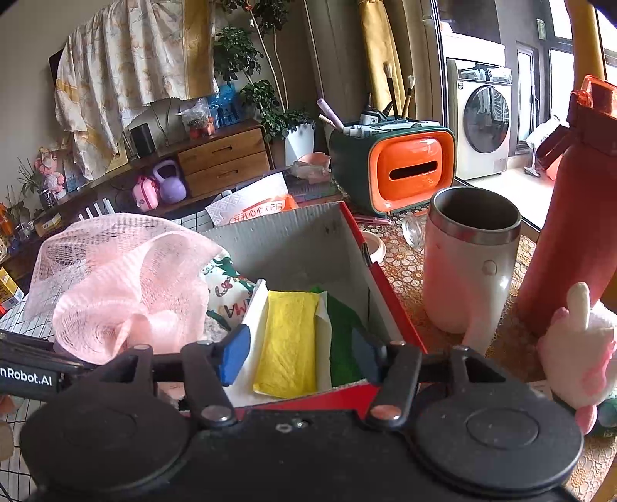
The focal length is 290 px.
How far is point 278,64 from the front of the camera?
1.430 meters

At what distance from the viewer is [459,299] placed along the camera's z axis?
21.4 centimetres

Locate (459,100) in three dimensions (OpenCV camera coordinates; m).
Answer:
(0.912, -0.947, 1.300)

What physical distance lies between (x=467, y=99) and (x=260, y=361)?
1.845 m

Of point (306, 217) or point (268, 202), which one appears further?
point (268, 202)

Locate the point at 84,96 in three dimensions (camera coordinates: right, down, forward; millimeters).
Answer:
(-1381, -1052, 1182)

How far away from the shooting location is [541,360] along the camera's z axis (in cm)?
20.0

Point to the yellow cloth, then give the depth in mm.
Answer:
(287, 344), 204 mm

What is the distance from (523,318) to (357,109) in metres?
1.556

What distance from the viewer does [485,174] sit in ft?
5.435

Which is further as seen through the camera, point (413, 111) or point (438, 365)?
point (413, 111)

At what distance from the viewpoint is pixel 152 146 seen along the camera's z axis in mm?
1591

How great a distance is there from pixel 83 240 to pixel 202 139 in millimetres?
1602

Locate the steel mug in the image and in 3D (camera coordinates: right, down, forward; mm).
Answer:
(471,263), at (128, 0, 193)

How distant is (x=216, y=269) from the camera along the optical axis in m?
0.252

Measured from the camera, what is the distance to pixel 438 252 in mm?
222

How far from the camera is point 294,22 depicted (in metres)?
1.294

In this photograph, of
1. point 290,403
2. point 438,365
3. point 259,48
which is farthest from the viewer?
point 259,48

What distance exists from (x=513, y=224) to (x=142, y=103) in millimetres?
1865
